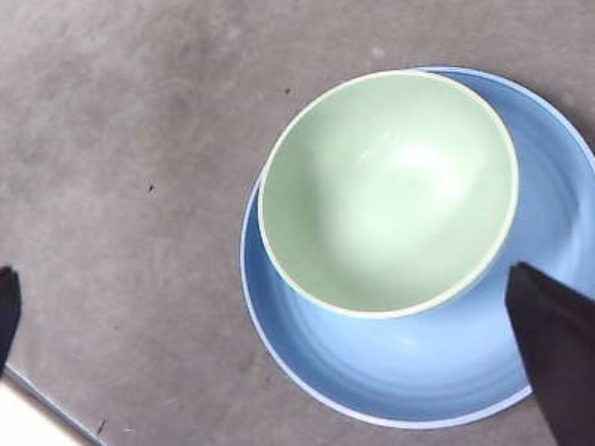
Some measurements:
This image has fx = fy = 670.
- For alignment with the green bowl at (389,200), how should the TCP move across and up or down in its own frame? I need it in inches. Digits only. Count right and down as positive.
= (3, 4)
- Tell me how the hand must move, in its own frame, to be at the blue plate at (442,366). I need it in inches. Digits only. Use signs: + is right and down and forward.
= (4, 7, 7)
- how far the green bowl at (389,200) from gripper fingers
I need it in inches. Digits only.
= 11
